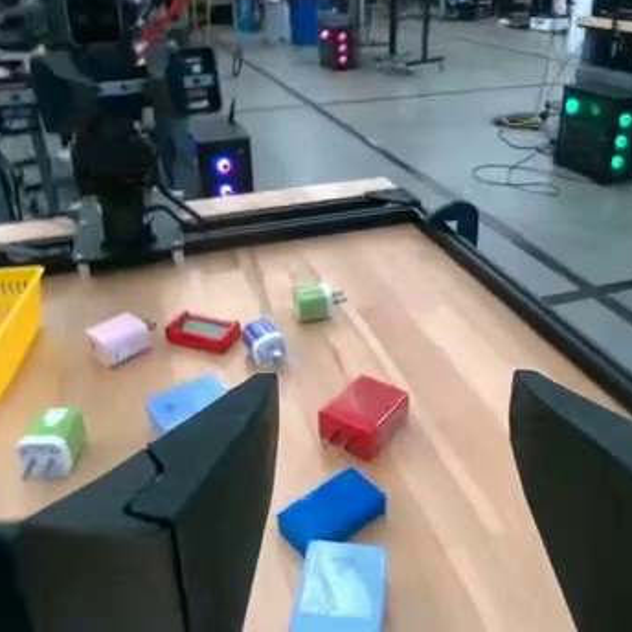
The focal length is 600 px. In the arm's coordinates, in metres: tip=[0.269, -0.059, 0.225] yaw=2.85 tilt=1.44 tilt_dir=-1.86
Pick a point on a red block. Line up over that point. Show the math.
Red block: pixel (362, 414)
Where the gripper would land: below the image
Gap right in the image ≈ -0.001 m
Gap up in the image ≈ 0.252 m
Image right, in the arm's axes = (cos(yaw), sin(yaw)) = (cos(2.85), sin(2.85)) = (-0.958, 0.287)
Image up, in the arm's axes = (-sin(yaw), cos(yaw)) = (-0.287, -0.958)
Move = gap right × image right + gap up × image up = -0.001 × (-0.958, 0.287) + 0.252 × (-0.287, -0.958) = (-0.071, -0.242) m
Goal = tip + move = (0.269, -0.059) + (-0.071, -0.242) = (0.198, -0.301) m
Length of the move = √((-0.071)² + (-0.242)²) = 0.252 m
Lined up before moving (within 0.02 m)? 0.252 ≥ 0.02, so no
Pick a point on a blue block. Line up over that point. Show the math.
Blue block: pixel (331, 506)
Where the gripper would land: below the image
Gap right in the image ≈ -0.022 m
Gap up in the image ≈ 0.178 m
Image right, in the arm's axes = (cos(yaw), sin(yaw)) = (cos(2.85), sin(2.85)) = (-0.958, 0.287)
Image up, in the arm's axes = (-sin(yaw), cos(yaw)) = (-0.287, -0.958)
Move = gap right × image right + gap up × image up = -0.022 × (-0.958, 0.287) + 0.178 × (-0.287, -0.958) = (-0.030, -0.177) m
Goal = tip + move = (0.269, -0.059) + (-0.030, -0.177) = (0.239, -0.236) m
Length of the move = √((-0.030)² + (-0.177)²) = 0.180 m
Lined up before moving (within 0.02 m)? 0.180 ≥ 0.02, so no
